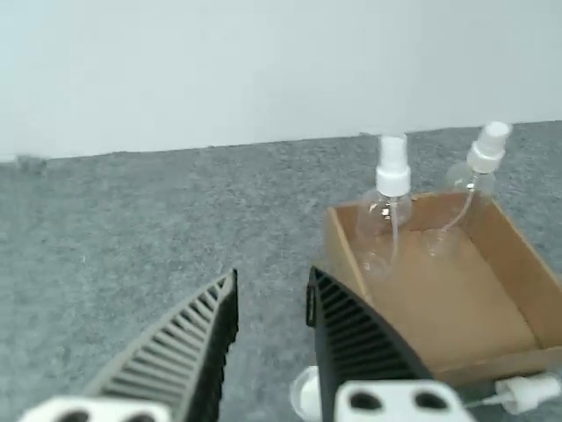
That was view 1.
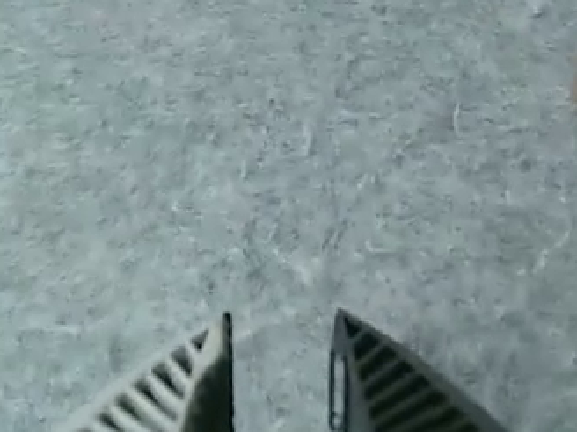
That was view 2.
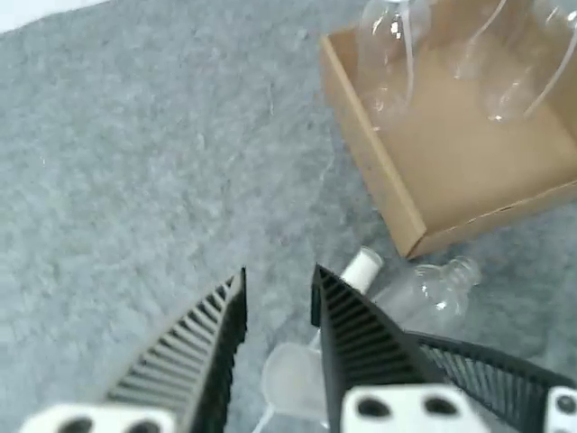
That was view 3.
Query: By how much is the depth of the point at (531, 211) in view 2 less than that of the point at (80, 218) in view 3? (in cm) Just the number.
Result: 5.4
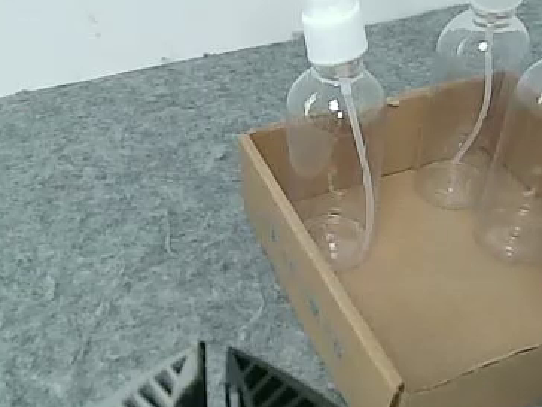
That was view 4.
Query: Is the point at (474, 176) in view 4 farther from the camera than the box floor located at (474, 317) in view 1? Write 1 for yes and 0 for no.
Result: 1
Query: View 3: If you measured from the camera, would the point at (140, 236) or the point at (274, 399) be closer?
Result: point at (274, 399)
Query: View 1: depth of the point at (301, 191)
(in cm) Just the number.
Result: 40.7
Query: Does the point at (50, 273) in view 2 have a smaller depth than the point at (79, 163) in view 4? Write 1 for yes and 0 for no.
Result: 1
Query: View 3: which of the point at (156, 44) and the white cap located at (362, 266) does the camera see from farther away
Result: point at (156, 44)
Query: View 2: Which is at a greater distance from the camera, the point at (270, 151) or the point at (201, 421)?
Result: point at (270, 151)
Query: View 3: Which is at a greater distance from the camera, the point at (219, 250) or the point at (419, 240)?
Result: point at (219, 250)
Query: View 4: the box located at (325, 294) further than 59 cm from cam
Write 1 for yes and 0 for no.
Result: 0
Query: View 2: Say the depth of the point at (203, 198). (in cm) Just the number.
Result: 26.5
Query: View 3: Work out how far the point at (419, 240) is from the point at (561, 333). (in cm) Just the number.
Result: 11.1
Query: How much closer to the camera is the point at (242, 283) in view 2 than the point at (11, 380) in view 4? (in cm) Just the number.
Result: 10.5
